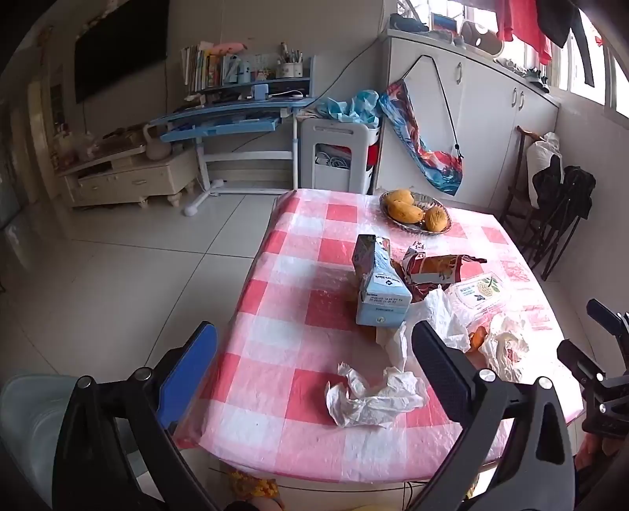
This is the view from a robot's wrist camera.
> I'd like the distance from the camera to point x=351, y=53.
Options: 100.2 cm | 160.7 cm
100.2 cm
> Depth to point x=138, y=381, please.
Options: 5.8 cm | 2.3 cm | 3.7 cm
5.8 cm
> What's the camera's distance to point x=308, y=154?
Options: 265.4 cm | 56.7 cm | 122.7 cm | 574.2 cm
122.7 cm
